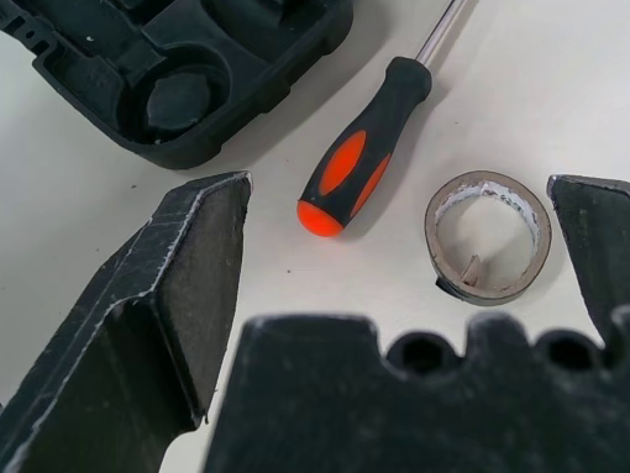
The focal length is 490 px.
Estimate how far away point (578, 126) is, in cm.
20.7
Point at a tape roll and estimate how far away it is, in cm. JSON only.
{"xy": [481, 183], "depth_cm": 19.4}
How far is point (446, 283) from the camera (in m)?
0.193
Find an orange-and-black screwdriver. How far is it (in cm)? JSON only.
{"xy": [346, 177], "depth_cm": 20.6}
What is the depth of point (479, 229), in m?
0.195
